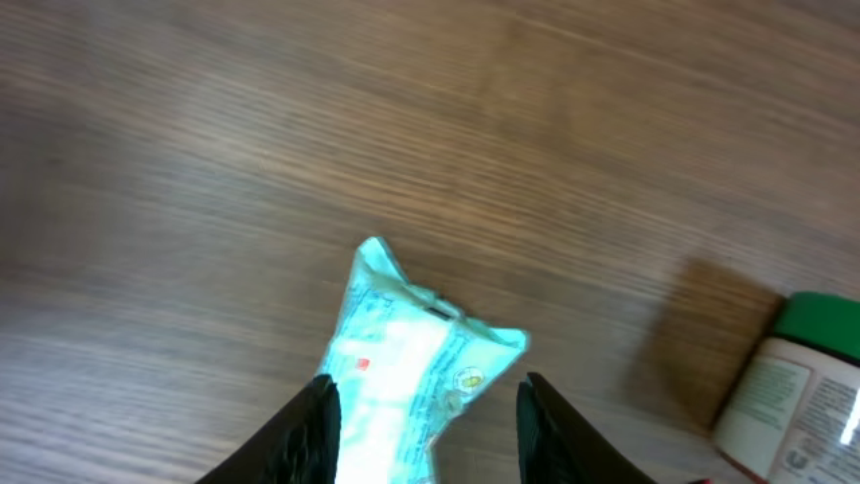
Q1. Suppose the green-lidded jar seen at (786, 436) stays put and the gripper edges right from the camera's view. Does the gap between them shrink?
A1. yes

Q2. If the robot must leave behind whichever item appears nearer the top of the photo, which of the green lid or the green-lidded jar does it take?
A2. the green-lidded jar

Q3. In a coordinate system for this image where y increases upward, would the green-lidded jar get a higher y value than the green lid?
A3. no

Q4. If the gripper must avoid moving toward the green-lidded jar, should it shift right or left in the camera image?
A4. left

